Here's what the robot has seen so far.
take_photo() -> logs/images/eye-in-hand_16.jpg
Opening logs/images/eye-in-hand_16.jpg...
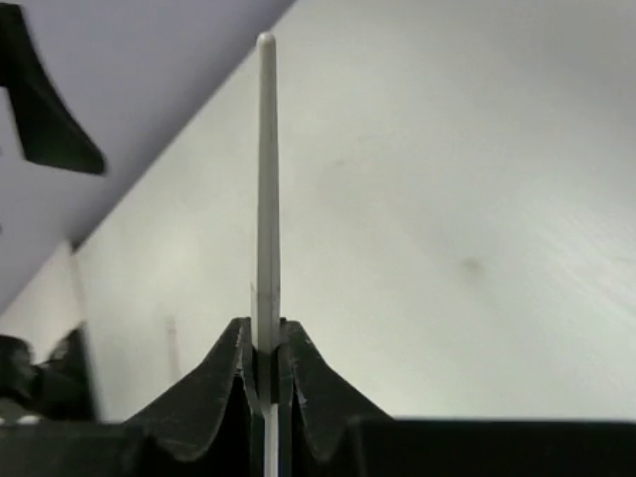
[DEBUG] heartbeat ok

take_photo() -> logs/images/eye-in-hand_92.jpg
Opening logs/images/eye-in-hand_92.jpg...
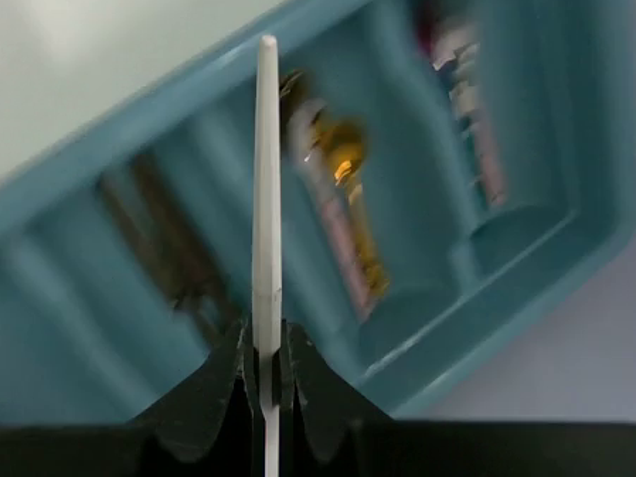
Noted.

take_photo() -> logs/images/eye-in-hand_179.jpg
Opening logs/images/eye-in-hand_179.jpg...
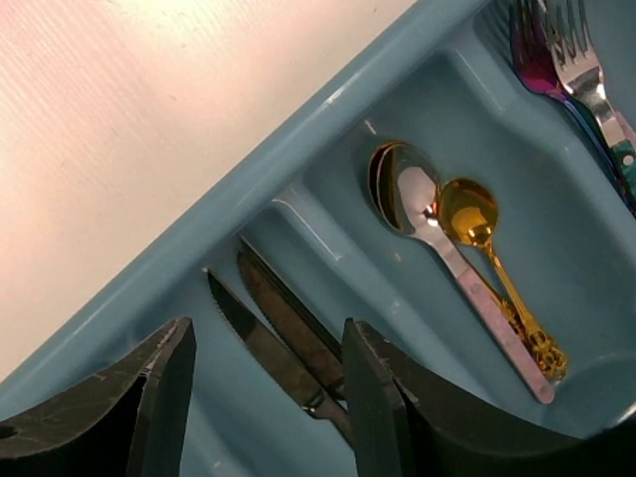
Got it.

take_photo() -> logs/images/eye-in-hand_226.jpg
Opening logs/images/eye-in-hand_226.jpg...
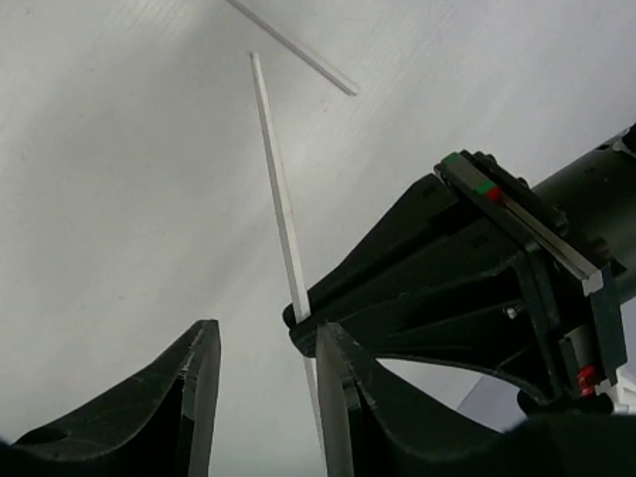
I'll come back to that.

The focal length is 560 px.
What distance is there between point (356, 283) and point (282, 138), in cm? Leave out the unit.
20.2

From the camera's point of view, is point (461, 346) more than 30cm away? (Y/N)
N

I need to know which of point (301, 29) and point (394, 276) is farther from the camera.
point (301, 29)

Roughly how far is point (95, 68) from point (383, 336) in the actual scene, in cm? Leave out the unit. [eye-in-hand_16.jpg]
54.6

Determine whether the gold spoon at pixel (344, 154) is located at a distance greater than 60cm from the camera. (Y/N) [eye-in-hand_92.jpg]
N

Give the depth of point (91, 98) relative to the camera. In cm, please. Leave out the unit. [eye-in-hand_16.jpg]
76.5

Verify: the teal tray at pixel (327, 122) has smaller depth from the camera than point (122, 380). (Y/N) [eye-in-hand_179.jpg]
N

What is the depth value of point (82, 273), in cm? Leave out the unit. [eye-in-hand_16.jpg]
79.4

